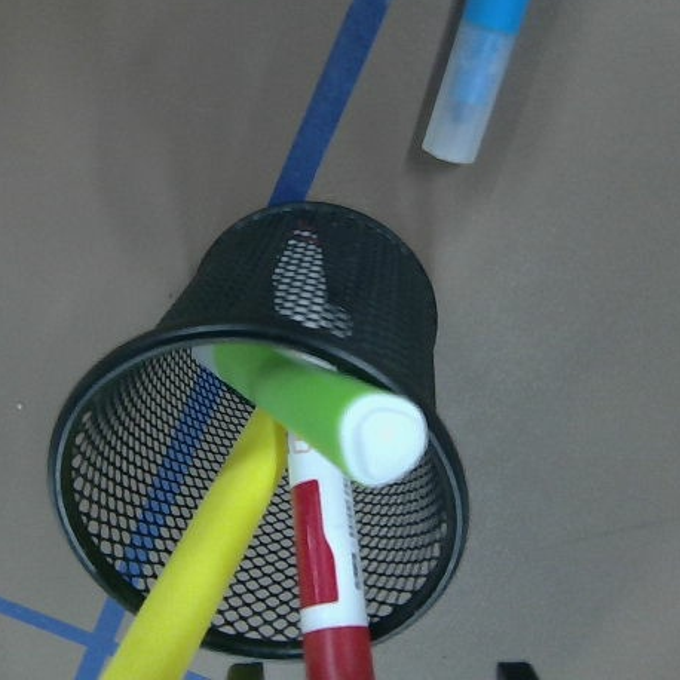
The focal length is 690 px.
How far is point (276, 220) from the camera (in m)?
0.205
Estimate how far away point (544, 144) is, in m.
0.199
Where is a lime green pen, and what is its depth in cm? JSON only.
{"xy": [314, 406], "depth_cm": 12.1}
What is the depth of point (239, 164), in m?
0.210
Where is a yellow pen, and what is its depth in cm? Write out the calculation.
Position in the image: (211, 560)
Edge pixels: (178, 544), (232, 575)
Size in the image = √((232 − 178)² + (575 − 544)²) = 62 px
Actual size ≈ 1.3 cm
Depth = focal length × actual size ÷ size in the image = 690 × 1.3 ÷ 62 = 14.5 cm
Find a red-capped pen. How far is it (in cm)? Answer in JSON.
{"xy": [333, 643], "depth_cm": 13.6}
